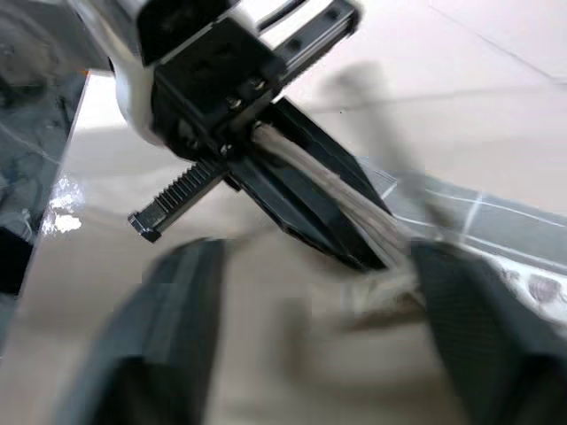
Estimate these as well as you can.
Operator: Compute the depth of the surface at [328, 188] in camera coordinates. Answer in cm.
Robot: 13.4
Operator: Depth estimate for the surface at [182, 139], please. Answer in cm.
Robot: 14.9
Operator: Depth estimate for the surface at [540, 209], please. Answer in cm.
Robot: 16.9
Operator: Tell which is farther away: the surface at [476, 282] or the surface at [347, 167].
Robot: surface at [347, 167]
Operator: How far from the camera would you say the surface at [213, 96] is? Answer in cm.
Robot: 12.6
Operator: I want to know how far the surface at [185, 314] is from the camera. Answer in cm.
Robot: 6.5
